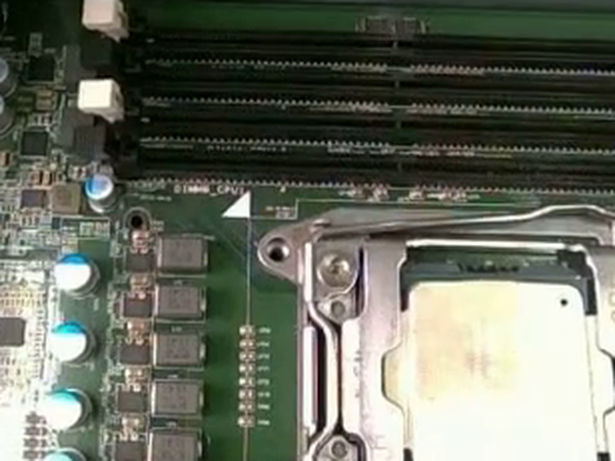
- How far does the camera sit from the spot at pixel (296,416)?
- ~17.2 cm
- What's the camera depth reading for the spot at pixel (336,302)?
- ~17.5 cm
- Tell me how far it is between the spot at pixel (468,280) and the spot at pixel (336,302).
- ~3.0 cm
- How far is the spot at pixel (598,336) from the spot at pixel (438,384)?
- ~3.6 cm
- What's the as-the-crow-flies distance from the spot at pixel (78,342) to the spot at pixel (88,72)?
- ~6.5 cm
- Compute the depth of the spot at pixel (438,384) in camera coordinates.
- ~17.0 cm
- Camera-to-spot at pixel (598,336) range?
- ~17.6 cm
